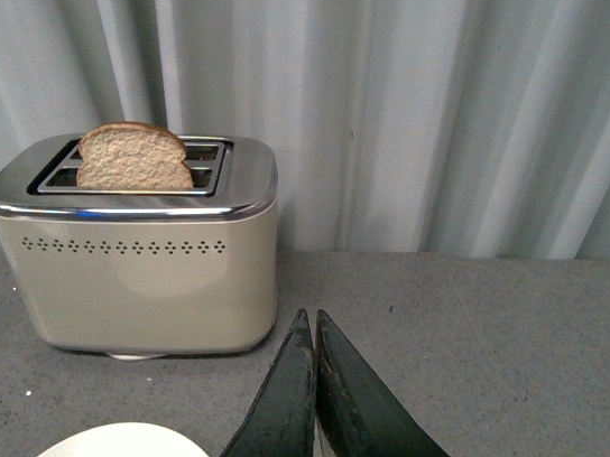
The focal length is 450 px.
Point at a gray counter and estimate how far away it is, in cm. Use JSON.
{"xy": [486, 339], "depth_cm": 47.1}
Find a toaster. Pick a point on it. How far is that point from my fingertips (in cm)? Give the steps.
Where the fingertips would meet: at (298, 321), depth ≈ 10.0 cm
Toaster: at (139, 267), depth ≈ 37.4 cm
Ahead = object depth - fingertip depth = 37.4 - 10.0 = 27.4 cm
Right of the fingertips ≈ -11.1 cm
Down from the fingertips ≈ 1.6 cm
Straight-line distance = √(ahead² + right² + down²) = √(27.4² + (-11.1)² + 1.6²) = 29.6 cm
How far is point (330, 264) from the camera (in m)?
0.582
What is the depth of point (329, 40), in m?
0.483
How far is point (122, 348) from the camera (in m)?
0.431
